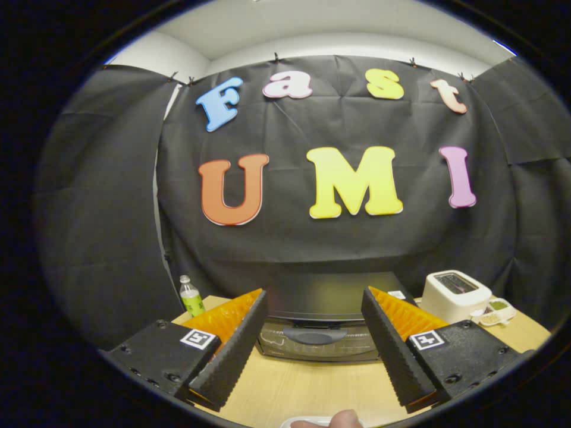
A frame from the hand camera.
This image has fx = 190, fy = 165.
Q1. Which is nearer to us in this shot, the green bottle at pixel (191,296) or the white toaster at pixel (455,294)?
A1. the white toaster

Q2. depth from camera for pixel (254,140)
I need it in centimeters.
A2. approximately 76.1 cm

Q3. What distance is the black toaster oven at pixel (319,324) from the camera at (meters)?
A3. approximately 0.268 m

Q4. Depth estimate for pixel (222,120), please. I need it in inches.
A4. approximately 31.5 in

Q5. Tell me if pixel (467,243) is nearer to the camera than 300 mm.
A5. no

